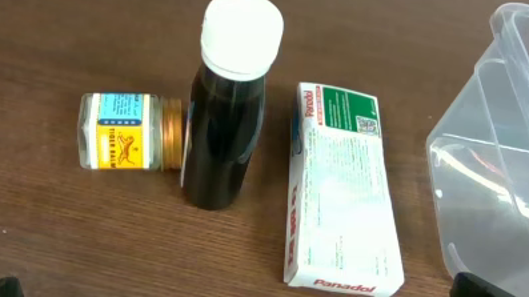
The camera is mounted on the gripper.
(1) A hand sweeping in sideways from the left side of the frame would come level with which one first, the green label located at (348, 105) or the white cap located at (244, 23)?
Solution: the white cap
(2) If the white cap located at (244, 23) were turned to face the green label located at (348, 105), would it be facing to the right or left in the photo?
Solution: right
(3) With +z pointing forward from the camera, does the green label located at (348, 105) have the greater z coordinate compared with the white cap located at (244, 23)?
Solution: yes
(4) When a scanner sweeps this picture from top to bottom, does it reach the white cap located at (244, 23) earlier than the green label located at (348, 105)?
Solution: yes
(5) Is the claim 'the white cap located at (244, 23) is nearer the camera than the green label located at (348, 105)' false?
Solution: no
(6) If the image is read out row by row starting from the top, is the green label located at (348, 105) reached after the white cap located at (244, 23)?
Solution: yes
